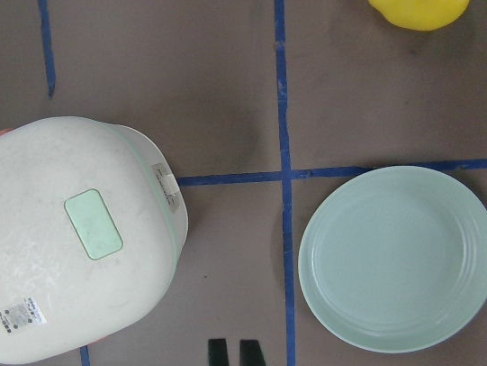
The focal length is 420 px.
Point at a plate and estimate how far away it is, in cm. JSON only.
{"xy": [393, 250], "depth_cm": 44.4}
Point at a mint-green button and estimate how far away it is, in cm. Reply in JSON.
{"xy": [87, 212], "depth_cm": 27.8}
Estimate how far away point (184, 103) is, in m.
0.440
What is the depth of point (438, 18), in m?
0.371
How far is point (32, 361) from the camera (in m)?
0.315
